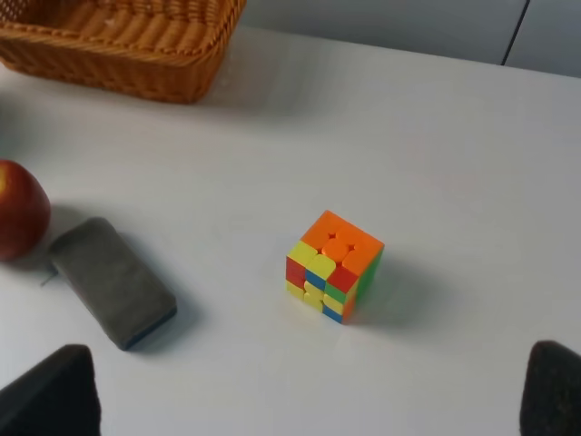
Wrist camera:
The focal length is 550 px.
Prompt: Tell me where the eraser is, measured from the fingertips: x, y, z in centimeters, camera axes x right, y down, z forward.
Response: (-14.0, 1.6, 30.6)

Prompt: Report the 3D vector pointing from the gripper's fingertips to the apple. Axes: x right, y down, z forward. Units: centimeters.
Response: (-21.3, -3.9, 30.9)

